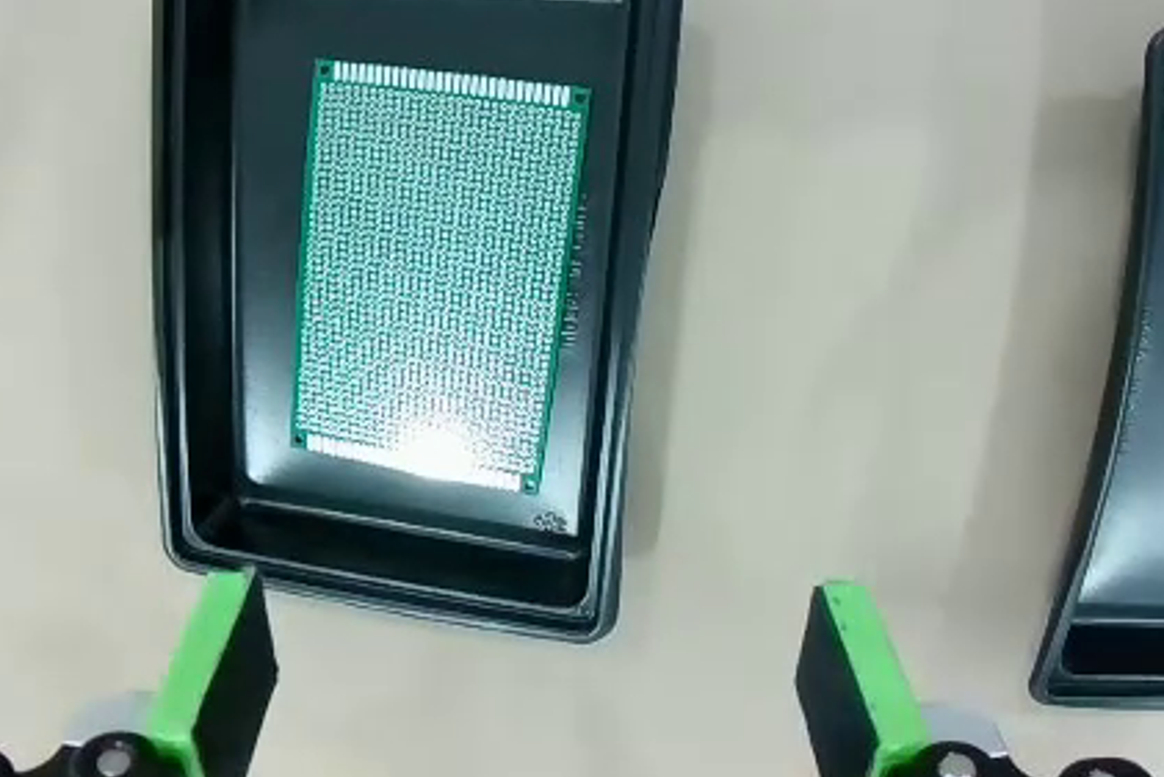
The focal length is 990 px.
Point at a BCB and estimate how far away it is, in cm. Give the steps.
Position in the image: (443, 297)
Opposite edges: (412, 472), (457, 74)
Size in the image = √((457 − 412)² + (472 − 74)²) = 401 px
True size ≈ 12.0 cm
Distance from the camera = focal length × true size ÷ size in the image = 990 × 12.0 ÷ 401 = 29.6 cm
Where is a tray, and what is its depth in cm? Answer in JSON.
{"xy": [186, 247], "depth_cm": 27.0}
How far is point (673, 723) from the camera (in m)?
0.306
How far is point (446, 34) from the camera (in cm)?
26.5
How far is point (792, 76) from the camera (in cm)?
25.2
